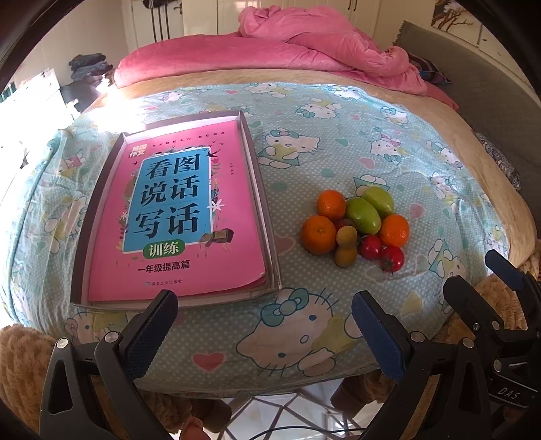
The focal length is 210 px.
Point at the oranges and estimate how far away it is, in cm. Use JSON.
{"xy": [318, 233], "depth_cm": 21.0}
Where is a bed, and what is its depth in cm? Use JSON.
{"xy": [338, 152], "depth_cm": 32.1}
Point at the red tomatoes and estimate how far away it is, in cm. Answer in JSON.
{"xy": [392, 259], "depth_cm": 20.1}
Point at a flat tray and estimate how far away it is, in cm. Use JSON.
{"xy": [98, 189], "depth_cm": 21.8}
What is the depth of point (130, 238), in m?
0.210
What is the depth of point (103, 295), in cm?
17.1
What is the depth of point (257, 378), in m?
0.169
